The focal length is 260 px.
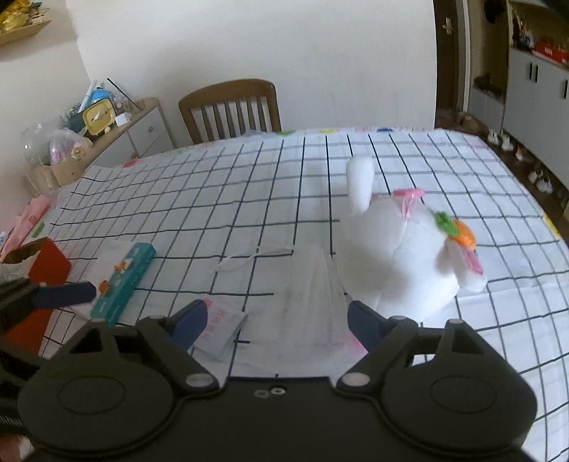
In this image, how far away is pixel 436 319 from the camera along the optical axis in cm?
18.2

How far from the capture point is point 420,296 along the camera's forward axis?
0.151m

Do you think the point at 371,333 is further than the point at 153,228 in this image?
No

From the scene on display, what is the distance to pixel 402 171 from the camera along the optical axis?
12.87 inches

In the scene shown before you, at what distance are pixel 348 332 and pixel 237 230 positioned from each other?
0.172m

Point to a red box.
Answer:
(46, 270)

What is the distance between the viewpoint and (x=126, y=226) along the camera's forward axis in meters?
0.360

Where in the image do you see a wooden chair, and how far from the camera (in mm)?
(230,90), 905 mm

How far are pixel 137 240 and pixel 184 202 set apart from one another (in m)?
0.089

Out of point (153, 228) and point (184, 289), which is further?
point (153, 228)

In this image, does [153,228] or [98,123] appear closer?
[153,228]

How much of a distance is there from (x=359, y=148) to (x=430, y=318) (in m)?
0.294

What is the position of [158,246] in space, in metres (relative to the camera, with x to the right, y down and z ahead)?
(-0.153, 0.005, 0.309)

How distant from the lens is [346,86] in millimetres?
947

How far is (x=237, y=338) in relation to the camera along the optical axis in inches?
8.13

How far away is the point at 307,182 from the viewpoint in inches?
13.55

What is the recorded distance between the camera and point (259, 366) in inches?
7.32

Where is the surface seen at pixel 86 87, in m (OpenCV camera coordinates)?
(-0.944, -0.755, 0.860)

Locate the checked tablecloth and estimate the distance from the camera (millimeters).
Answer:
(213, 199), 357 millimeters

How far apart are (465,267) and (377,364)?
9.5cm
